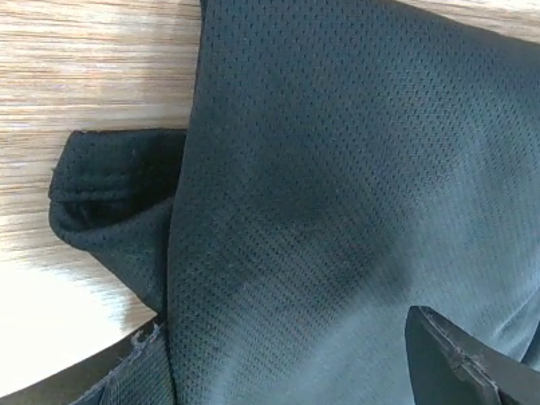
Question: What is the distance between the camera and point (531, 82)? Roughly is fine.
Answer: 5 inches.

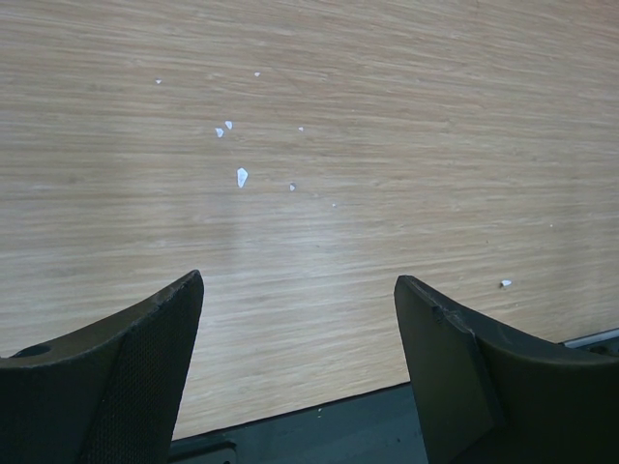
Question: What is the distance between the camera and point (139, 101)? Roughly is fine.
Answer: 12 inches.

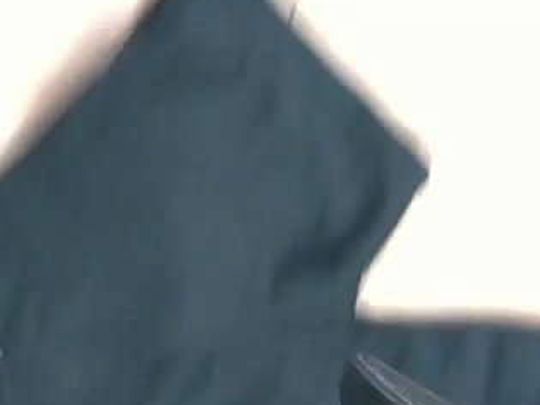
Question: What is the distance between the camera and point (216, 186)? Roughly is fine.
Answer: 10 inches.

